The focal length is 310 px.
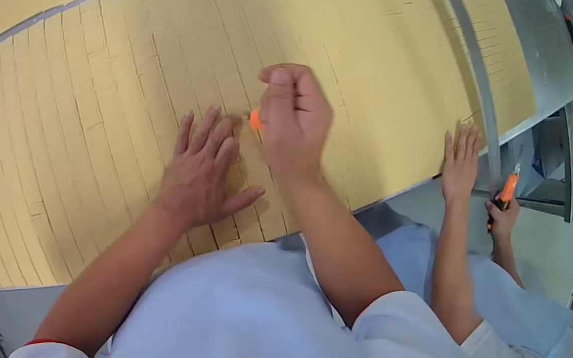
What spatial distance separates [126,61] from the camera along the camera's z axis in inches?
16.77

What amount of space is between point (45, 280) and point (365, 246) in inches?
21.39

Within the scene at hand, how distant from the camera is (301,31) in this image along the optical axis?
1.586ft

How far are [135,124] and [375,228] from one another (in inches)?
23.47

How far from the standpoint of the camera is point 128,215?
0.450 meters

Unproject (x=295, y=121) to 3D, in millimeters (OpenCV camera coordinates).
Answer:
(9, -56, 305)

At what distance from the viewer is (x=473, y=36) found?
0.479 meters

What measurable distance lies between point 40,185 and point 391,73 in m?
0.655

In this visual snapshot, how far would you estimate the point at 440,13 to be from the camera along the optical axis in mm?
542

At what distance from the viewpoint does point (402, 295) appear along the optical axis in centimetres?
34.9

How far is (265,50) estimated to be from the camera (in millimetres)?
474

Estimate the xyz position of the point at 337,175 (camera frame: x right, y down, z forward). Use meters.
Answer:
(0.085, -0.004, 0.518)

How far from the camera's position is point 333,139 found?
512mm

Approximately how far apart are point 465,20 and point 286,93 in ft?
1.458

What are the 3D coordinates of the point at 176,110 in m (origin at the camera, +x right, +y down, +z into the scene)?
(-0.167, -0.105, 0.450)

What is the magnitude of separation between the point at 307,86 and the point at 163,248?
0.863ft

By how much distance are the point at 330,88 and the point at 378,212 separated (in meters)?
0.399

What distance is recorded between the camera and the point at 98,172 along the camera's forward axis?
0.430 m
